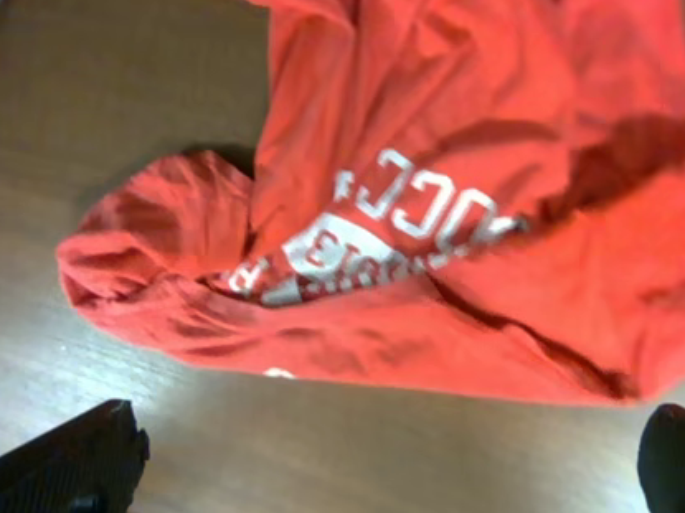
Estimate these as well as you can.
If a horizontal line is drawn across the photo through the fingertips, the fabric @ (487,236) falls above it.
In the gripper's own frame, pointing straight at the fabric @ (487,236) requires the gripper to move down.
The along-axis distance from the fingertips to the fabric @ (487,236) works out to 26.2 cm.
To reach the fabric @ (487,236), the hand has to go right.
